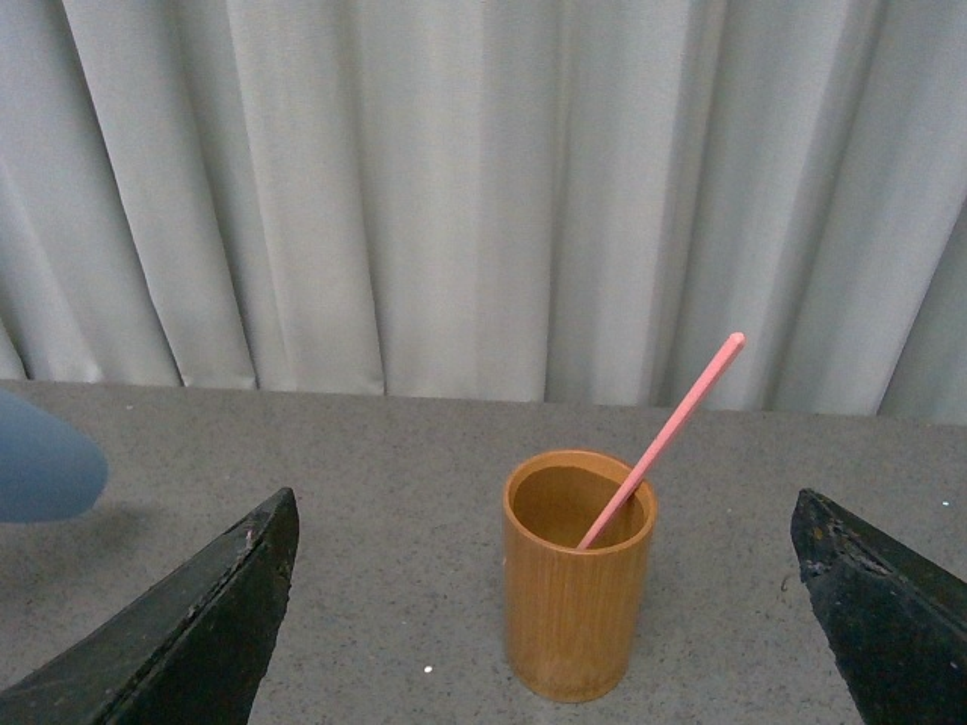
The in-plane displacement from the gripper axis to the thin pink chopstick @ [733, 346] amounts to 11.3 centimeters right and 6.7 centimeters down.
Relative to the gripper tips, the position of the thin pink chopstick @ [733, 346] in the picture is higher.
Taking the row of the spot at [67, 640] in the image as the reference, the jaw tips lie above it.
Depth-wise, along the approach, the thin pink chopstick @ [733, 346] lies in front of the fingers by 18.4 centimeters.
